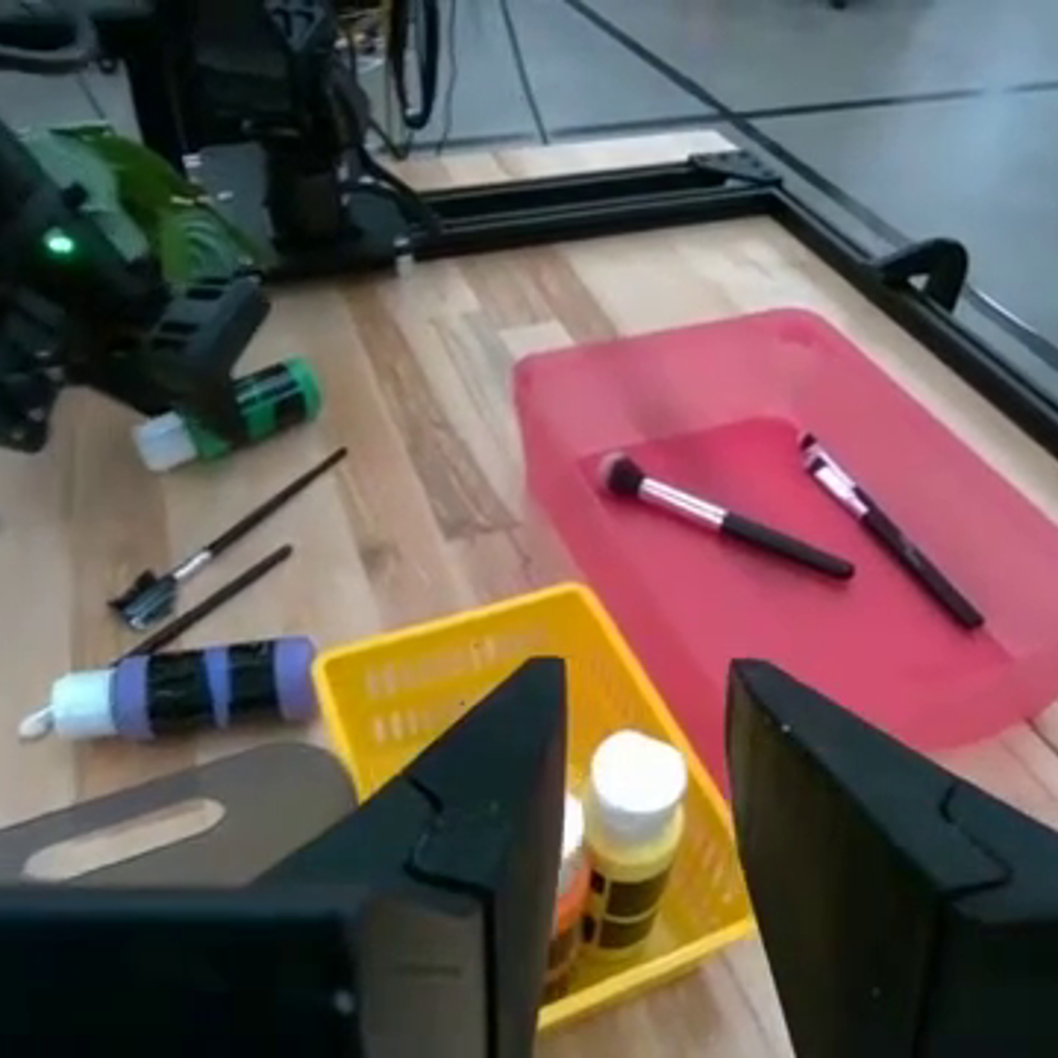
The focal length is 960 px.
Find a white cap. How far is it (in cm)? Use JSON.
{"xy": [639, 768], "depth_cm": 27.6}
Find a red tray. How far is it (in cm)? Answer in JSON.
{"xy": [697, 398], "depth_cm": 55.3}
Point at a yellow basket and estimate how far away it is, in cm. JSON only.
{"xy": [398, 680], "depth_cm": 37.3}
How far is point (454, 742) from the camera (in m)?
0.082
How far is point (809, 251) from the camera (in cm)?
74.9
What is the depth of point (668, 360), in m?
0.529
